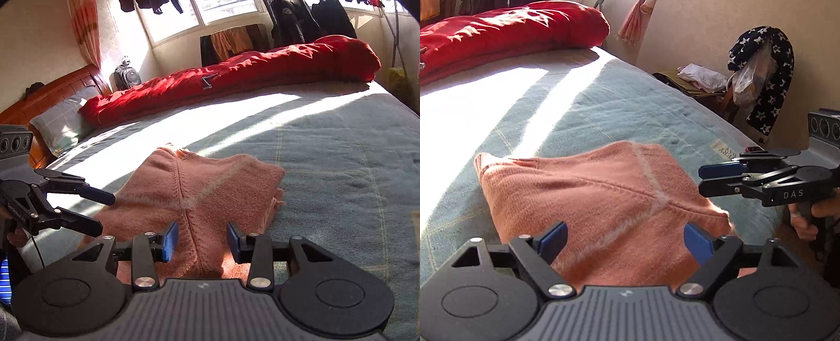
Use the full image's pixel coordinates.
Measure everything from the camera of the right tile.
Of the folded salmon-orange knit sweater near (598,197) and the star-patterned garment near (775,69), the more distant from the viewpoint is the star-patterned garment.
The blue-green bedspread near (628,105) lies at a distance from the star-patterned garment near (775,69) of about 35.0 inches.
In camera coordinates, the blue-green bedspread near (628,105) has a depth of 20.7 inches.
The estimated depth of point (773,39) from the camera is 30.8 inches.
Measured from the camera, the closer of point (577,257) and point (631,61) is point (577,257).
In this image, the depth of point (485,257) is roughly 2.6 inches.
